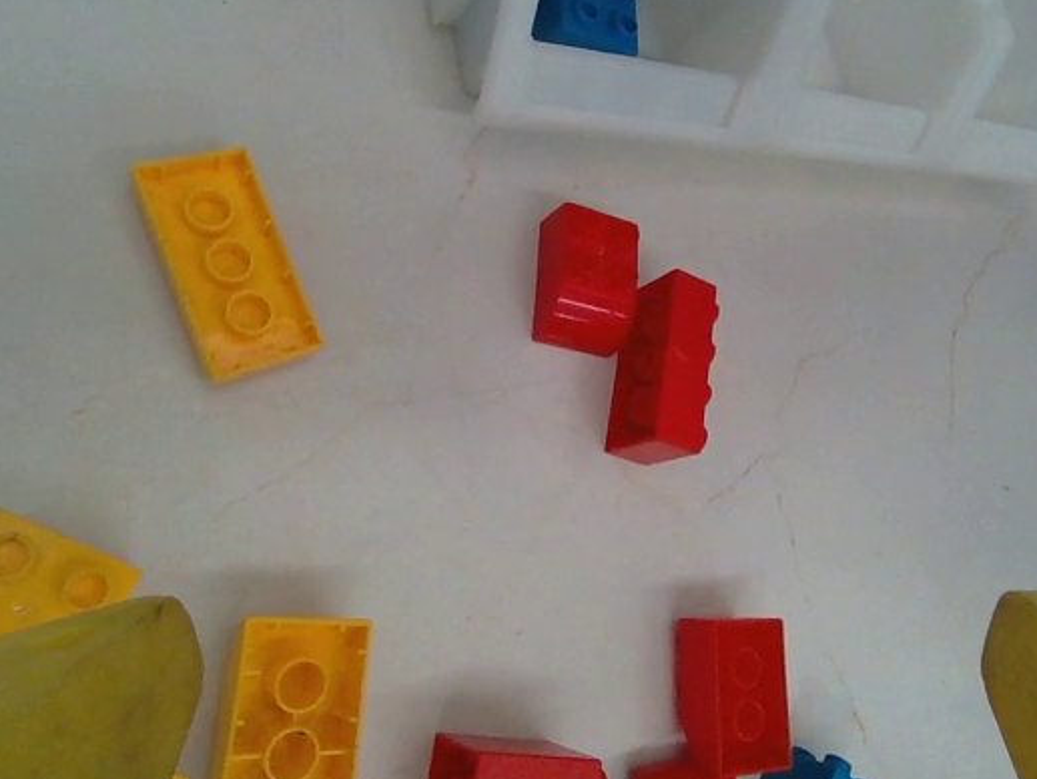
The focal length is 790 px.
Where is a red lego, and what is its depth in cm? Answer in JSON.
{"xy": [662, 368], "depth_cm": 26.6}
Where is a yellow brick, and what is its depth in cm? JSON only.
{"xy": [239, 292], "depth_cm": 21.9}
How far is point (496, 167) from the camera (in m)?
0.290
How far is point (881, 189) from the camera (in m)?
0.410
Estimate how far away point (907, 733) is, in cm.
32.2
